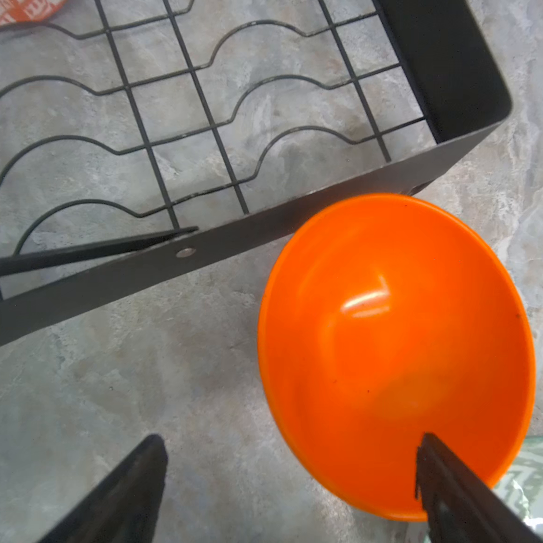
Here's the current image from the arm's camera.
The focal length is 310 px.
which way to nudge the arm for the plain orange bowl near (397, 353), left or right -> Right
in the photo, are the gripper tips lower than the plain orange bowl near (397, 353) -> Yes
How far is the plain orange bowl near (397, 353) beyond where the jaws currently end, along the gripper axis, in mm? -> 58 mm
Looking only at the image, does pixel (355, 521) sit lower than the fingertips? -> Yes
